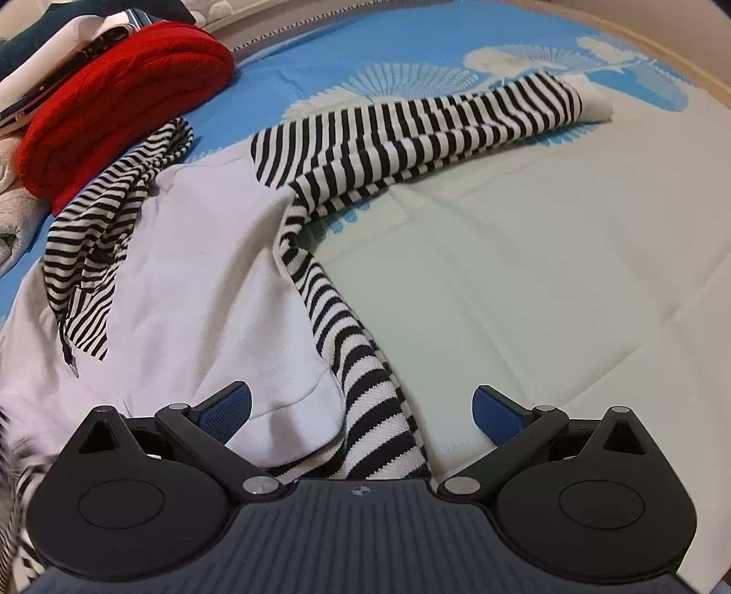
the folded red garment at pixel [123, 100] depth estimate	50.1 centimeters
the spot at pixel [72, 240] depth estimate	30.1 centimeters
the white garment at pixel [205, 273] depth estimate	25.2 centimeters
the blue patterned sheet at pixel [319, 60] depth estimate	56.3 centimeters
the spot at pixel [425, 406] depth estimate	18.6 centimeters
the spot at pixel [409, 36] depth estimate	54.9 centimeters
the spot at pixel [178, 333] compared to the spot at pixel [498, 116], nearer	the spot at pixel [178, 333]
